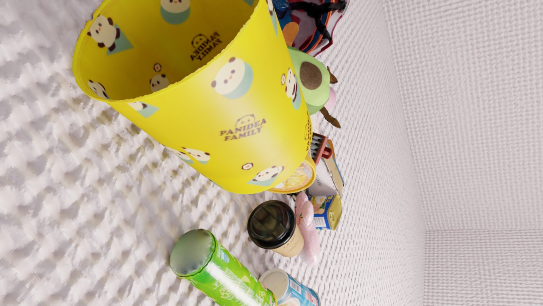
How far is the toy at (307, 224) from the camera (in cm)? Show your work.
Edges: (302, 192), (311, 265)
Real size across the line of sight ≈ 16.1 cm
Size in the image = √((311 − 302)² + (265 − 192)²) = 74 px
Focal length ≈ 390 px
Distance = focal length × real size ÷ size in the image = 390 × 16.1 ÷ 74 = 84.9 cm
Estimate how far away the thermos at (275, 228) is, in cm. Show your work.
Edges: (279, 200), (279, 253)
Real size across the line of sight ≈ 10.3 cm
Size in the image = 253 − 200 = 53 px
Distance = focal length × real size ÷ size in the image = 390 × 10.3 ÷ 53 = 75.8 cm
